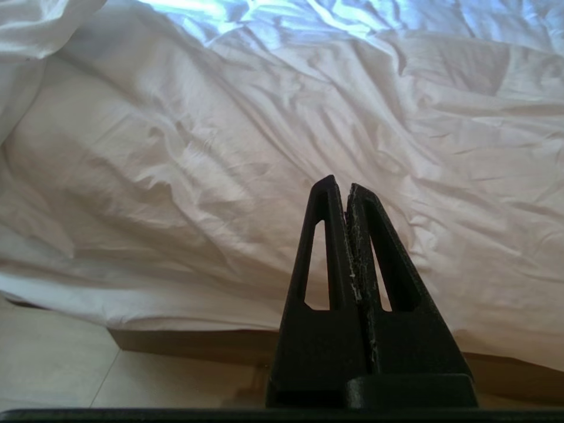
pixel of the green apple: Not found
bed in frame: True
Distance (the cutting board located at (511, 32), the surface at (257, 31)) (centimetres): Not in this picture
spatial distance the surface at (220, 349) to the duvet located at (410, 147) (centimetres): 56.4
